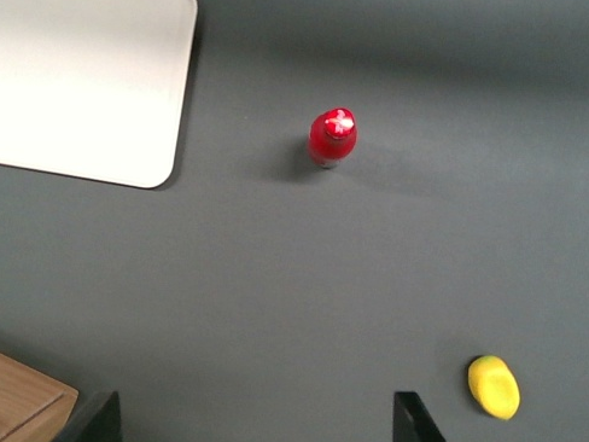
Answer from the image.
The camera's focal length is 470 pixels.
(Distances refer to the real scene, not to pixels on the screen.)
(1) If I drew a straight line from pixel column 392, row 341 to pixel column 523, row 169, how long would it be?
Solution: roughly 11.4 in
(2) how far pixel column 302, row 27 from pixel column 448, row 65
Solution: About 7.8 in.
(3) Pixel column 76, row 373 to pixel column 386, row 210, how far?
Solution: That's roughly 18.9 in.
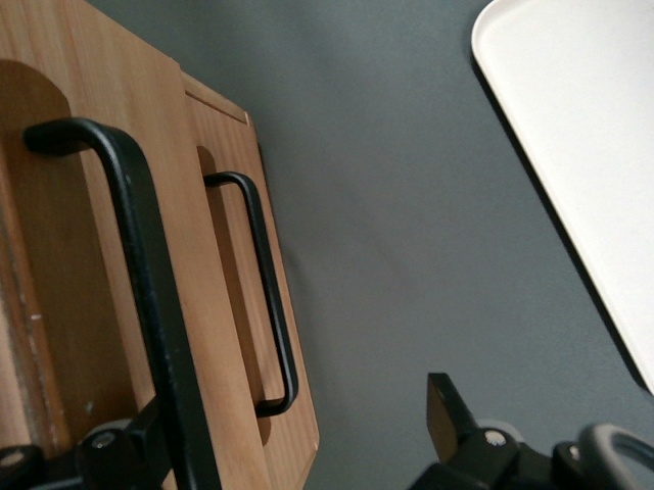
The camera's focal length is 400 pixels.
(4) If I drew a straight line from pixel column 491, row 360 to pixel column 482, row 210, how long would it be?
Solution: roughly 5.5 in
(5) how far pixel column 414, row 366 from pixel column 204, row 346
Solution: About 9.3 in.
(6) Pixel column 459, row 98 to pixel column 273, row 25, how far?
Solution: That's roughly 7.5 in.
